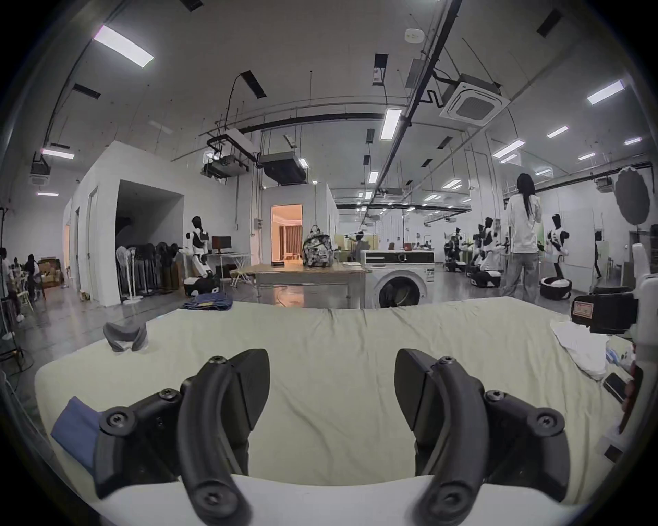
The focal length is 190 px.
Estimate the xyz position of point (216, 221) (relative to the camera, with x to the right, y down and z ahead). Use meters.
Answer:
(-3.405, -1.278, 5.166)

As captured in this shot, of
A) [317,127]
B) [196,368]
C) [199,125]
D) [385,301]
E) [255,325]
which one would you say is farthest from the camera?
[317,127]

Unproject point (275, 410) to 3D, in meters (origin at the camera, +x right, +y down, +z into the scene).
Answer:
(-0.106, 0.291, 0.306)

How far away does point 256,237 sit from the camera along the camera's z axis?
20.258 ft

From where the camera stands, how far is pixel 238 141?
11.841 ft

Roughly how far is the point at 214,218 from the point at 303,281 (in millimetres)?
5110

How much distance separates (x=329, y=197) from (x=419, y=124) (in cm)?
433.8

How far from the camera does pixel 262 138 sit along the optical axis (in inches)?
220.92

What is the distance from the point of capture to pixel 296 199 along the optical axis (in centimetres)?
641.4

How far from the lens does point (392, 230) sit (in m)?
7.482

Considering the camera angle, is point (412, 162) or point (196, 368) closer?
point (196, 368)

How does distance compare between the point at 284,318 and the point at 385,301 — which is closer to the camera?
the point at 284,318

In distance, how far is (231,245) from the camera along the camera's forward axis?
5825 millimetres

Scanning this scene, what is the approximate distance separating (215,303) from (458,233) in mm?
7176

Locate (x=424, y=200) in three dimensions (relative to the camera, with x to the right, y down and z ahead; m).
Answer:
(4.047, -2.692, 7.445)

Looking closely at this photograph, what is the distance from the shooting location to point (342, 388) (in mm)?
383

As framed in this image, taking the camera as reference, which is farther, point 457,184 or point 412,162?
point 412,162

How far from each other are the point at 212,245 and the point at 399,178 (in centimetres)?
776.3

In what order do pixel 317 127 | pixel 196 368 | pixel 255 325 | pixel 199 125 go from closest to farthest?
pixel 196 368 < pixel 255 325 < pixel 199 125 < pixel 317 127

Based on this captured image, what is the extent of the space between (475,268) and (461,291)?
886 millimetres

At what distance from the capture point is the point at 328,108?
432.8 centimetres

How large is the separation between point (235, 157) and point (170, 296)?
414.7cm

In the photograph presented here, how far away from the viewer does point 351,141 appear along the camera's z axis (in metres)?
6.884
